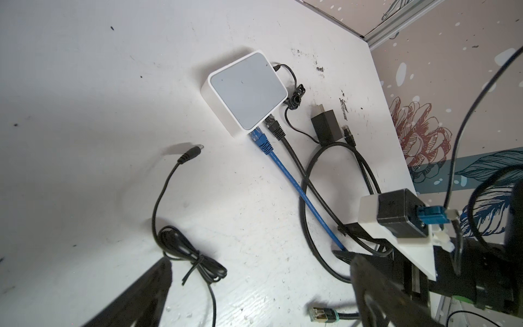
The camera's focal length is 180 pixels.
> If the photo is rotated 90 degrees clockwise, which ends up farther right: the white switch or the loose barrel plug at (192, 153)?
the white switch
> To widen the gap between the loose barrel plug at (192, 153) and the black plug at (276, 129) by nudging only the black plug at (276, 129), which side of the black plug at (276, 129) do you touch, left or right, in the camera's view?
left
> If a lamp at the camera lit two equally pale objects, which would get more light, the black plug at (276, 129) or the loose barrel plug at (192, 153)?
the loose barrel plug
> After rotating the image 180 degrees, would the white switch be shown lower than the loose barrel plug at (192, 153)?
yes
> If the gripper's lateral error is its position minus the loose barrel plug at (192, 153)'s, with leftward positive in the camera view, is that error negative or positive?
negative
